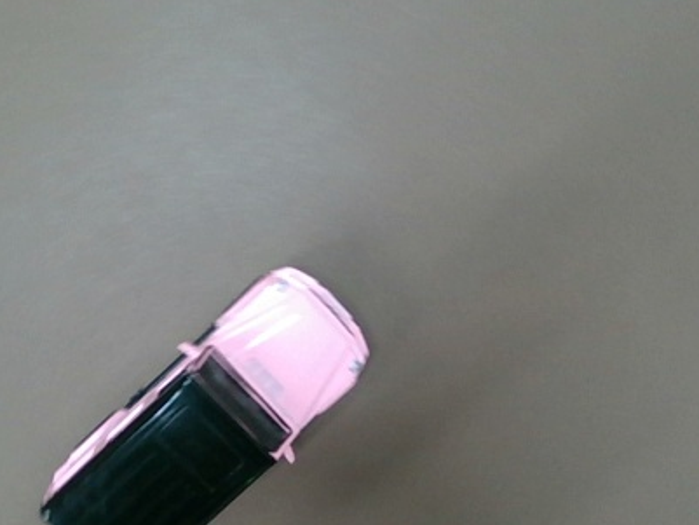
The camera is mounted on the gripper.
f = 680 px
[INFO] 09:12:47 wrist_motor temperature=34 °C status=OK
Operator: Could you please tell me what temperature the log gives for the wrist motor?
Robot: The log gives a wrist motor temperature of 34 °C.
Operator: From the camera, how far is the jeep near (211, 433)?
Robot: The jeep near (211, 433) sits about 0.215 metres away.
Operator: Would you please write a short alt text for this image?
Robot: Pink and black toy car on a plain grey surface, viewed from above.
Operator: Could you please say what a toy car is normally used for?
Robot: Playing with or displaying
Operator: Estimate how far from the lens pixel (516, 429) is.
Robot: Close to 0.271 metres.
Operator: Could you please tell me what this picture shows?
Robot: A pink toy car with a black roof sits on a plain grey-brown surface, seen from above and partly cut off at the bottom edge.
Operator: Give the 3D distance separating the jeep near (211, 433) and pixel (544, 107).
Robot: Straight line: 0.173 metres.
